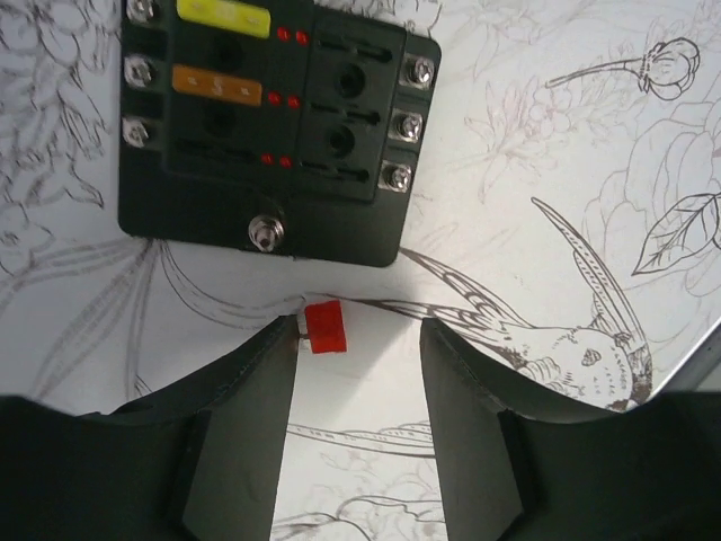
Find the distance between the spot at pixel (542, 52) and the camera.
0.138 meters
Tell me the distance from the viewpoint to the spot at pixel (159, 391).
0.084 meters
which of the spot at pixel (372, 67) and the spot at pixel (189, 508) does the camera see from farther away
The spot at pixel (372, 67)
